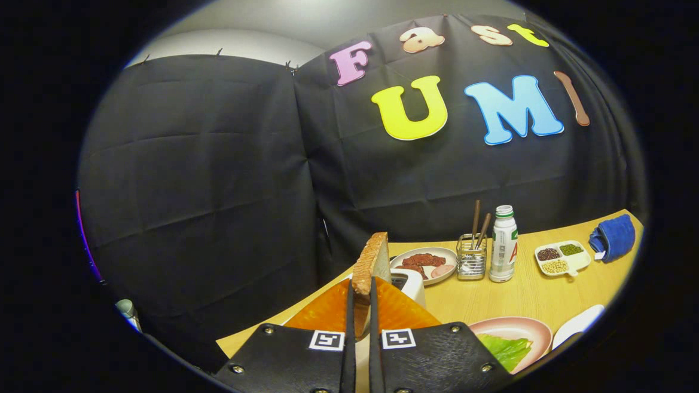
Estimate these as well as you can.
How far off is the spot at (286, 214) from whoever took this picture, in centimetres? Round it. Number only.
80
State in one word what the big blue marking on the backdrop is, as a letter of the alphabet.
M
Any idea how far the white bottle @ (504, 244) is from the white toaster @ (410, 283), in centimetres? Round it. Number only.
25
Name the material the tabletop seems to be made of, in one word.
Wood
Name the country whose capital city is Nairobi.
Kenya
Give the depth of the white toaster @ (410, 283) relative to the camera. Answer in centimetres. Round it. Number only.
21
If I drew a straight line from the spot at (487, 113) to the spot at (224, 175), how long would it be, in centimetres? Round it. Number only.
100
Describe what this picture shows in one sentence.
A gripper holds a slice of bread above a wooden table set with plates of food, a bottle and a sectioned dish, with colourful letters on a black curtain behind.
